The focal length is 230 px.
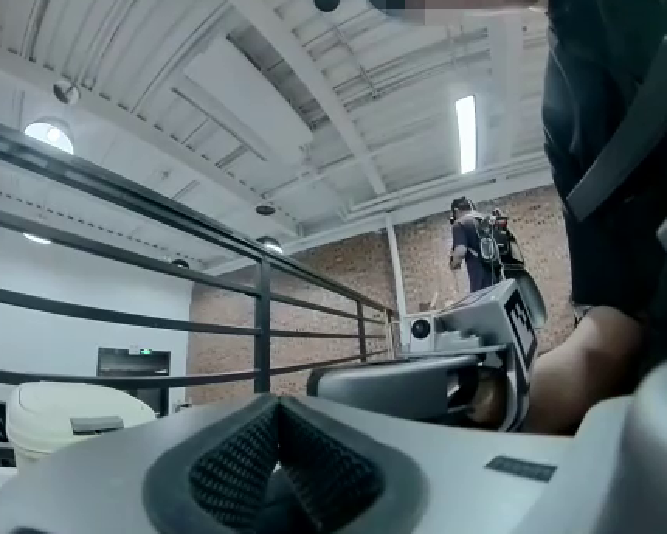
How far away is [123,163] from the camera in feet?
8.662

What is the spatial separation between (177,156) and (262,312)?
2954mm

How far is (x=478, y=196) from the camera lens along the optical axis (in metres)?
4.109

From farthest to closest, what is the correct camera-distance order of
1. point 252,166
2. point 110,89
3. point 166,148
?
point 252,166 → point 166,148 → point 110,89

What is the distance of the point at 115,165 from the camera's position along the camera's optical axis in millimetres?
2599

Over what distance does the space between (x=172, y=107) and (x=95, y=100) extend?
38.35 inches

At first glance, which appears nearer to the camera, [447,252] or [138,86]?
[138,86]

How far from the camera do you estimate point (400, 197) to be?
13.887 feet

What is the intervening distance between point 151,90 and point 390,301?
15.547ft

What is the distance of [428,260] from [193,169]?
13.525 feet

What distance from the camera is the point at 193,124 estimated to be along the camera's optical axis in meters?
2.470

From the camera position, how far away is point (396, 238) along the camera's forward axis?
4534 mm

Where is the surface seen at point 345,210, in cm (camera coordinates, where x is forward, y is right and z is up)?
(448.7, 23.8, 107.9)

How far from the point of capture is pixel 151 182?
3.211 m

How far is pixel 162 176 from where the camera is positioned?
3.166 m

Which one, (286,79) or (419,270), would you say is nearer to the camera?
(286,79)

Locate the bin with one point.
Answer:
[81,416]

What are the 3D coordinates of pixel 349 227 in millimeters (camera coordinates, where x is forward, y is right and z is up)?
(4867, 344, 812)
